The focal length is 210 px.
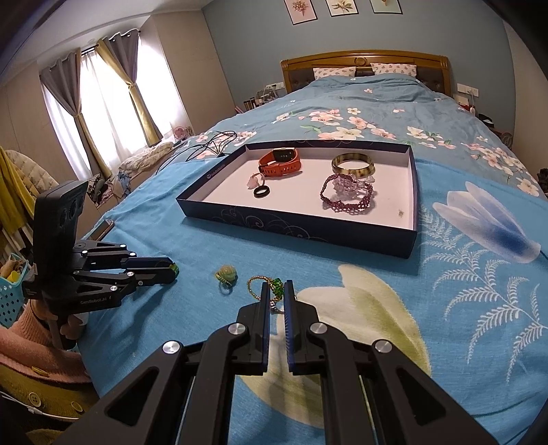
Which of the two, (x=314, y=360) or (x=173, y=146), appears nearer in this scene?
(x=314, y=360)

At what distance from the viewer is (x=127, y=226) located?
33.8cm

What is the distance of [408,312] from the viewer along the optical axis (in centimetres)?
12.1

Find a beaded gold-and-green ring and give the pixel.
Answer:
[274, 287]

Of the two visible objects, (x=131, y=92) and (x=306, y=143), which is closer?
(x=306, y=143)

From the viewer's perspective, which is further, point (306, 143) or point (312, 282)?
point (306, 143)

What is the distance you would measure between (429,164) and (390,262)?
19.7cm

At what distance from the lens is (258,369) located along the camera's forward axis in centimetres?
6.5

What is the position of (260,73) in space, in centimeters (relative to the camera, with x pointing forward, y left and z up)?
(205.1, 18.2, 205.9)

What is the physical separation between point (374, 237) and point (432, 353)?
10.2 centimetres

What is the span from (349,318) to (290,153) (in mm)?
269

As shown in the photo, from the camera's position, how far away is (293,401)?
0.331ft

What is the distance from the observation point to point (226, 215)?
23.8 cm

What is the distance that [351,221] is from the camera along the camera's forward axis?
0.520 ft

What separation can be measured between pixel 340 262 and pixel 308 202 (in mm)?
96

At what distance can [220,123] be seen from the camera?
1245 mm

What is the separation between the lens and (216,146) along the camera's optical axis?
911mm

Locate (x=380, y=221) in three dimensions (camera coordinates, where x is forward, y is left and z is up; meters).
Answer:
(0.191, -0.105, 0.015)
